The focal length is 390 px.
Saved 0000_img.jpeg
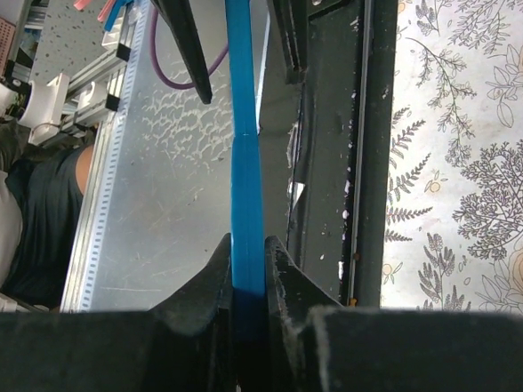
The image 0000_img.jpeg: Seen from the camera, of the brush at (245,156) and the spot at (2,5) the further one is the spot at (2,5).
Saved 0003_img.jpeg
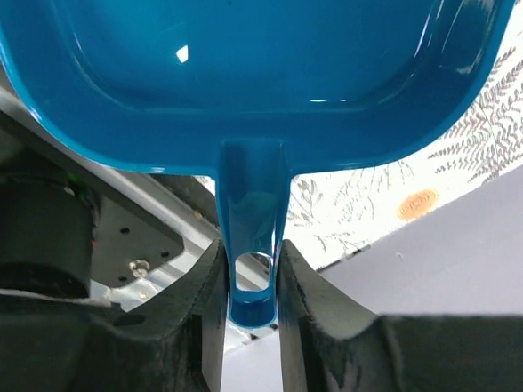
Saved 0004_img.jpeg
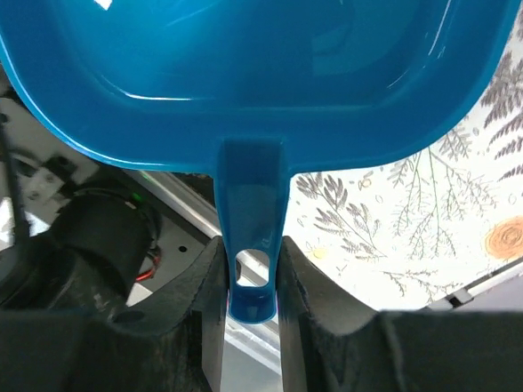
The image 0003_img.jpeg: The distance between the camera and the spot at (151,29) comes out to eleven centimetres.
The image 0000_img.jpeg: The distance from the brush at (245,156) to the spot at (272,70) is thirty-seven centimetres.
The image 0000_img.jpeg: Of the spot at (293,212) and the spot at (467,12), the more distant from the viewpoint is the spot at (293,212).
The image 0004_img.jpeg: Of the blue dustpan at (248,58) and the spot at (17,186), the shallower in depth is the blue dustpan at (248,58).
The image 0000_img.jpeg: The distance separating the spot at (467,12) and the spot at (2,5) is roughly two hundred forty-three centimetres.
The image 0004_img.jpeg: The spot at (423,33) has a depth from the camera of eleven centimetres.
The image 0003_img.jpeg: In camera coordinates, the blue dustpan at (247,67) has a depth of eleven centimetres.
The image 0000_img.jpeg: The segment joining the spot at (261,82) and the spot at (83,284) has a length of forty-seven centimetres.
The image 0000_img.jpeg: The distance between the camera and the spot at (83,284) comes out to sixty-six centimetres.
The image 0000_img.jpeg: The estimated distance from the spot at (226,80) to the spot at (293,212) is twenty-two centimetres.
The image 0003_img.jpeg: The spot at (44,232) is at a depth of seventeen centimetres.
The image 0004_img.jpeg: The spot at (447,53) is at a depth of ten centimetres.
